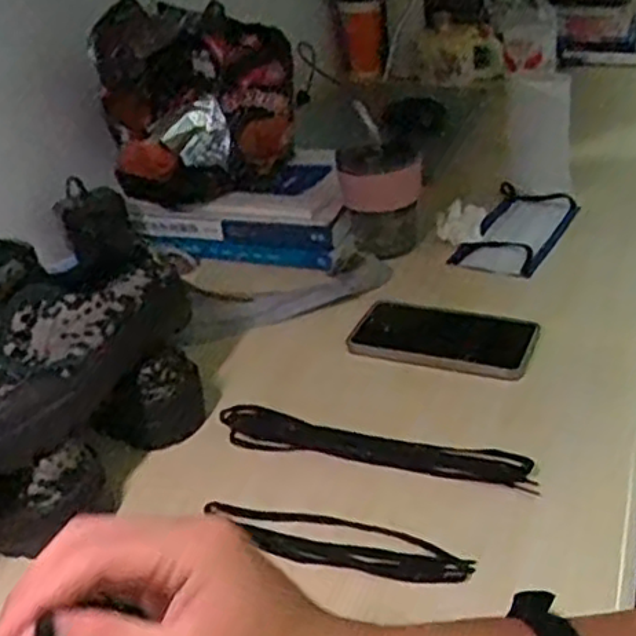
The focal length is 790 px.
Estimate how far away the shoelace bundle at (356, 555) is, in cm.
51.4
